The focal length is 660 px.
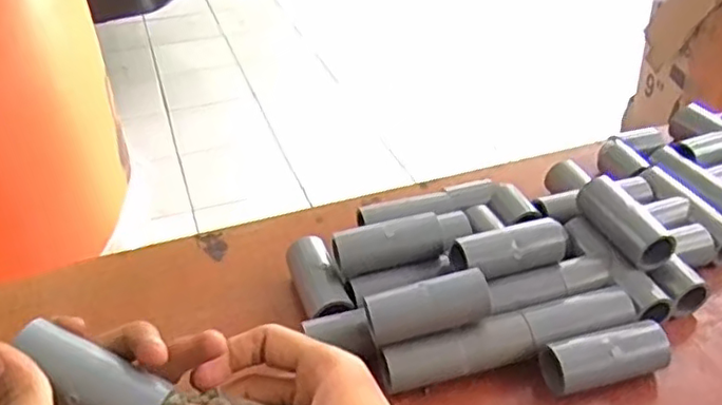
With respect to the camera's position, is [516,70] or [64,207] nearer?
[64,207]

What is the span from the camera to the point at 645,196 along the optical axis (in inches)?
19.44

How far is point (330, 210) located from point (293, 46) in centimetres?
211.6

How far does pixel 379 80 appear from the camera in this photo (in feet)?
7.179

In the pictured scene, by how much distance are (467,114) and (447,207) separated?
1513mm

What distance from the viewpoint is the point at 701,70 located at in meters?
1.555

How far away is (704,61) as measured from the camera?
1539mm

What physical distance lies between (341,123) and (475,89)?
0.411 metres

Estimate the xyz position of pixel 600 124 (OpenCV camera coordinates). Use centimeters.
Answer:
(68.4, -22.2, 189.8)

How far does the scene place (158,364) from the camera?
28.8cm

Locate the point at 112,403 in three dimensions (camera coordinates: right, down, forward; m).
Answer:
(-0.105, 0.085, 0.280)

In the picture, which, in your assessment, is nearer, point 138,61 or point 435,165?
point 435,165

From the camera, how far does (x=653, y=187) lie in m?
0.502

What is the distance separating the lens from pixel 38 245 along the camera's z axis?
36.04 inches

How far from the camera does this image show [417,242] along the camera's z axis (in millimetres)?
415

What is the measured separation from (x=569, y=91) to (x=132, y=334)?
70.24 inches

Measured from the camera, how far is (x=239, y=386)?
0.320 metres

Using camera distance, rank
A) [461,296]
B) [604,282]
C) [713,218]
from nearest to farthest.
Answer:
[461,296] → [604,282] → [713,218]

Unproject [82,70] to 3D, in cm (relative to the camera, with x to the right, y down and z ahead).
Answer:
(-41.2, -19.6, 98.3)

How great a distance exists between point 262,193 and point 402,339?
142.3 cm

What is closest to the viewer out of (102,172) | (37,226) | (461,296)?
(461,296)

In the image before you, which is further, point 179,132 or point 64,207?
point 179,132

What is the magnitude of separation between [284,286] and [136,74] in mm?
2161
